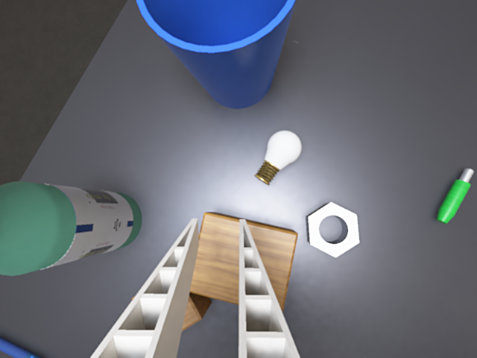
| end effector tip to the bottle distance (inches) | 3.0 |
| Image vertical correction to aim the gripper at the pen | down |
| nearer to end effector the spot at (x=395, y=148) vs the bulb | bulb |
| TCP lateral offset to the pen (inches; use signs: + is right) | -6.4 |
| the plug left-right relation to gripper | right |
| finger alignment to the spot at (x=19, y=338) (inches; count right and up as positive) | -6.6, -4.9 |
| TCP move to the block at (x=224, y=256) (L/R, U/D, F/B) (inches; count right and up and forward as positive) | +0.0, -1.3, +0.9 |
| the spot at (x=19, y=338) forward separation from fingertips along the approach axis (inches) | 1.3 |
